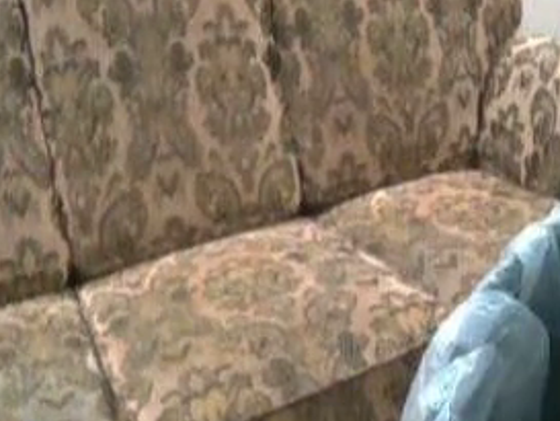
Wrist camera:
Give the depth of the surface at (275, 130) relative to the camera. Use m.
1.66
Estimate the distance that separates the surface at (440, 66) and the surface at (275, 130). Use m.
0.48
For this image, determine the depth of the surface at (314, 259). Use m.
1.41
